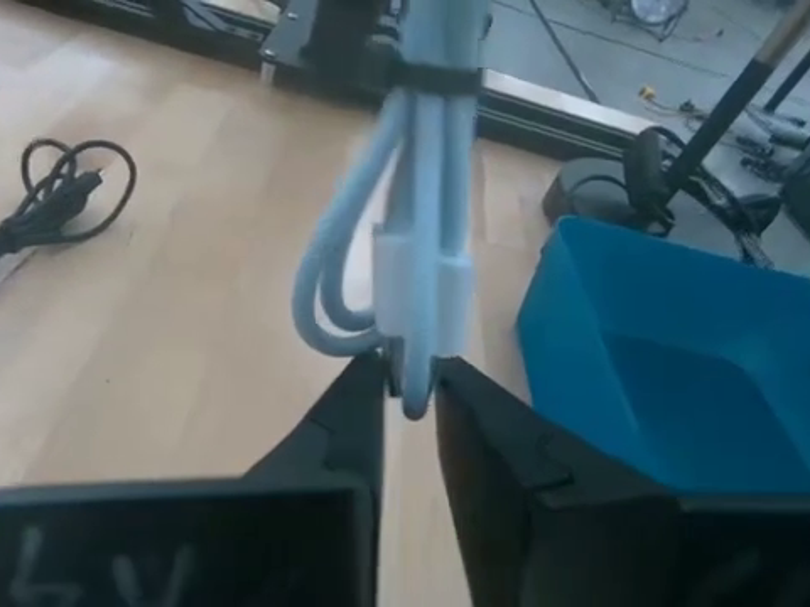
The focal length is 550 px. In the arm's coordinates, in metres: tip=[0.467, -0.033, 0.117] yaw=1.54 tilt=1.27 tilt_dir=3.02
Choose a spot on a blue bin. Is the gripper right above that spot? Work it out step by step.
Blue bin: at (704, 363)
Going straight down, the gripper lands at: (422, 392)
Gap right in the image ≈ 0.238 m
Gap up in the image ≈ 0.169 m
Image right, in the arm's axes = (cos(yaw), sin(yaw)) = (cos(1.54), sin(1.54)) = (0.031, 1.000)
Image up, in the arm's axes = (-sin(yaw), cos(yaw)) = (-1.000, 0.031)
Move = gap right × image right + gap up × image up = 0.238 × (0.031, 1.000) + 0.169 × (-1.000, 0.031) = (-0.162, 0.243) m
Goal = tip + move = (0.467, -0.033) + (-0.162, 0.243) = (0.305, 0.210) m
Length of the move = √((-0.162)² + 0.243²) = 0.292 m
Lined up (within 0.02 m)? 0.292 ≥ 0.02, so no
